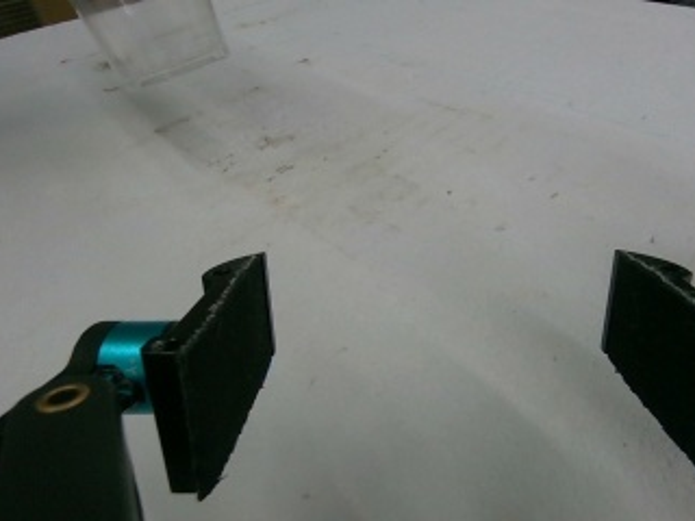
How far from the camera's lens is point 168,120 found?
292mm

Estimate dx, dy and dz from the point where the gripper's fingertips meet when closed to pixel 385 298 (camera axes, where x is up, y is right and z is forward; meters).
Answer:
(-0.005, -0.005, 0.053)

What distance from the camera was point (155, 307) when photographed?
0.579 ft

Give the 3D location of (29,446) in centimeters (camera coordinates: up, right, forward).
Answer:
(-2.1, -3.5, 5.6)

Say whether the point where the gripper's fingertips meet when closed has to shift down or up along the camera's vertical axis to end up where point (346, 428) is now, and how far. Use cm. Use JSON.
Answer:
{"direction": "down", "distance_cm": 3.8}

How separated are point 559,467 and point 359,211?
0.124 meters

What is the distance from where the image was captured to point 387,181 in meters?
0.216

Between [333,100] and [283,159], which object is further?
[333,100]

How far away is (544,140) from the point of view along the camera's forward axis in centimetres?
22.6

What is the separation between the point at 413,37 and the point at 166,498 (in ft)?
1.099

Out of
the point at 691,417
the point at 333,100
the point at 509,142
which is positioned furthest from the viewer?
the point at 333,100

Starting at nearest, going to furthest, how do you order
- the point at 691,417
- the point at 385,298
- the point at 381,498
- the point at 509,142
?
the point at 691,417 → the point at 381,498 → the point at 385,298 → the point at 509,142

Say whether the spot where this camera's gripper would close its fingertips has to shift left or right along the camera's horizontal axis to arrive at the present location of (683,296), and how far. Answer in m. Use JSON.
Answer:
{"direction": "right", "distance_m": 0.036}

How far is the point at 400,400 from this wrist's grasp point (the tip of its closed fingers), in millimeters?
41

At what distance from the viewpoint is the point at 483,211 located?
0.631 feet

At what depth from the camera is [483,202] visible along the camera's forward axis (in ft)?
0.644

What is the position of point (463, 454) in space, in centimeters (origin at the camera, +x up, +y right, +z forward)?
(-5.1, 3.1, 12.1)

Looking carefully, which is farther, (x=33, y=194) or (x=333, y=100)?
(x=333, y=100)

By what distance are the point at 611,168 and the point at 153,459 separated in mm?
209

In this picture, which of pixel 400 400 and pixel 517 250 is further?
pixel 517 250

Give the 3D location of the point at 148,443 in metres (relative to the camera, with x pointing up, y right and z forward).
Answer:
(-0.049, -0.053, 0.131)

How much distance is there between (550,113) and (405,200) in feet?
0.352

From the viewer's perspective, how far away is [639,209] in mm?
182

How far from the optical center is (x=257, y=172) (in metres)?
0.235

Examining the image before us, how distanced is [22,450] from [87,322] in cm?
13.3

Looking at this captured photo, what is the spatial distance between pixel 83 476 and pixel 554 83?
29.4cm

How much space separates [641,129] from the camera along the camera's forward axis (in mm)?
224
